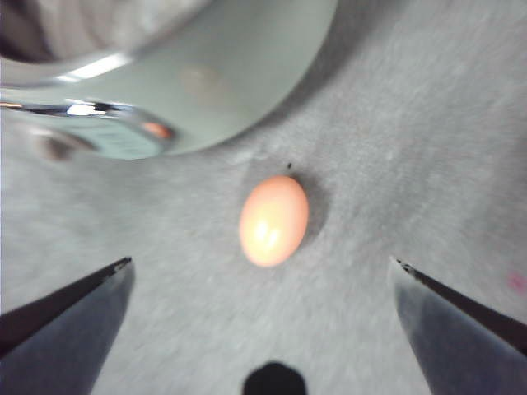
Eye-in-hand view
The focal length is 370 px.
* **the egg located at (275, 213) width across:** 4.2 cm
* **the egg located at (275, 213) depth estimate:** 22.7 cm
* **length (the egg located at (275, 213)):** 6.0 cm
